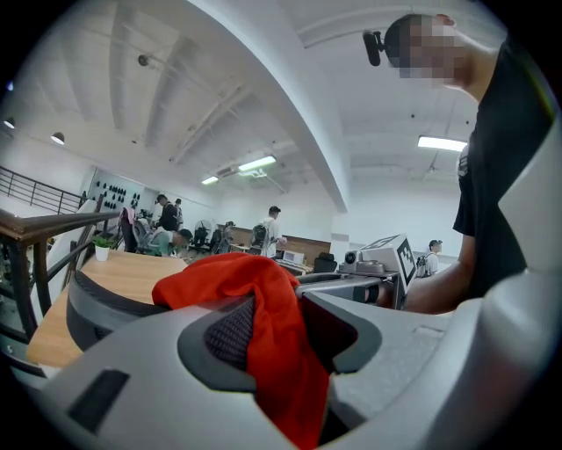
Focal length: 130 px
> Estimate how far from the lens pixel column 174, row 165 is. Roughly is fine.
433 cm
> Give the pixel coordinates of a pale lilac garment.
not found
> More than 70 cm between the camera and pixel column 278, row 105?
yep
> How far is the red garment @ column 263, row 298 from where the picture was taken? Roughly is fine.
9 cm
